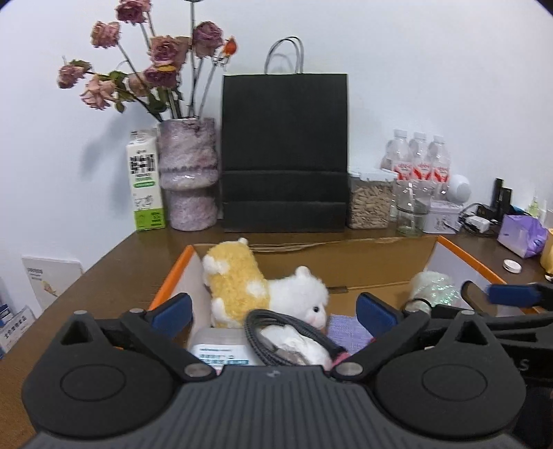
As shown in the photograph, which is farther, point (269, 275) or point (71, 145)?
point (71, 145)

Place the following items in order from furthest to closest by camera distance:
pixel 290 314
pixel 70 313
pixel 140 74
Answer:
1. pixel 140 74
2. pixel 70 313
3. pixel 290 314

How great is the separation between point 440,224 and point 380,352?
0.565 meters

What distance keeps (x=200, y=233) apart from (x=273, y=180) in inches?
7.47

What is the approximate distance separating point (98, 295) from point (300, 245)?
0.295 meters

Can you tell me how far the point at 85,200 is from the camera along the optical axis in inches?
25.05

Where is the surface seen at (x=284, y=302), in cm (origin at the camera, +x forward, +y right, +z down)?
(23.5, 1.0, 6.7)

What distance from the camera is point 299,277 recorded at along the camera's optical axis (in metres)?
0.256

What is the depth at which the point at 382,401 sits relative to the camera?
4.5 centimetres

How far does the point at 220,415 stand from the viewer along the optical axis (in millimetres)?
43

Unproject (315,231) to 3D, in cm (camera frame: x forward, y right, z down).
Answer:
(53.1, 8.5, 0.1)

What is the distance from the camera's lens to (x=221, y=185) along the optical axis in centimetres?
55.1

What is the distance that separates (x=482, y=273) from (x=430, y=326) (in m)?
0.219

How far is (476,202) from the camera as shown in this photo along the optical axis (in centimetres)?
61.9

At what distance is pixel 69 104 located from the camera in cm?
53.1

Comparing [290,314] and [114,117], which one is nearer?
[290,314]

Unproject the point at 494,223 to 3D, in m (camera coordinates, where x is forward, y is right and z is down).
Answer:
(0.545, 0.638, -0.023)

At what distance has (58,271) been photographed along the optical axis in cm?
71.8

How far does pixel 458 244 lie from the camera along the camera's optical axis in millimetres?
449

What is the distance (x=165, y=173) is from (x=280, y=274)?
0.347 metres

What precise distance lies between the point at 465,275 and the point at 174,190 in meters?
0.526

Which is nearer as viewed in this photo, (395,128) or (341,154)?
(341,154)

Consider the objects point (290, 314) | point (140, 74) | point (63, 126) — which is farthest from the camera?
point (63, 126)
